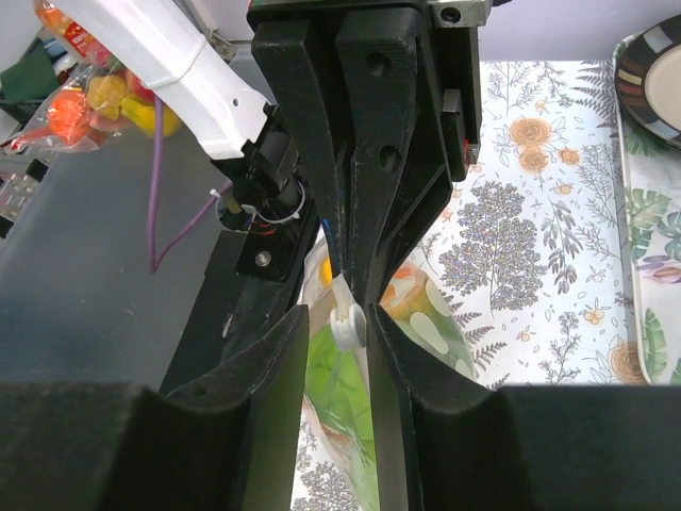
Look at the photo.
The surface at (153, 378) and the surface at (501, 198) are 44.8 centimeters apart.
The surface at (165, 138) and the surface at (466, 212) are 47.1 centimeters apart.
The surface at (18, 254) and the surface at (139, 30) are 49.8 centimeters apart.
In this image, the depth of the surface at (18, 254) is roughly 62.5 centimeters.
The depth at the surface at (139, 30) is 30.0 centimeters.
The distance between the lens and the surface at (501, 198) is 46.9 centimeters.
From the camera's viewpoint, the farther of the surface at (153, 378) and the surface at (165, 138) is the surface at (165, 138).
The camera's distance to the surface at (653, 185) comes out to 42.8 centimeters.
